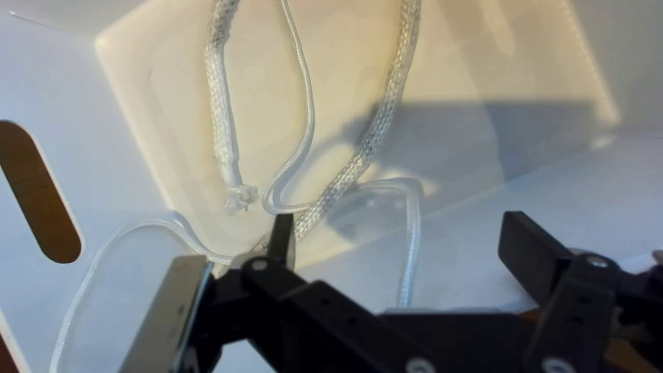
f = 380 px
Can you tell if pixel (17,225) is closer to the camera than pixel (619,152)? Yes.
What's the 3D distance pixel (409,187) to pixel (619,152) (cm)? 14.5 centimeters.
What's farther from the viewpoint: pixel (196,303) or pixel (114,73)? Pixel (114,73).
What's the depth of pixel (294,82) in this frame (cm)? 30.9 centimeters.
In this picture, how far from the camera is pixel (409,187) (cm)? 31.0 centimeters.
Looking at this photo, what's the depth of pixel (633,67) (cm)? 24.6 centimeters.
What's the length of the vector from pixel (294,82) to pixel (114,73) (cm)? 15.9 centimeters.
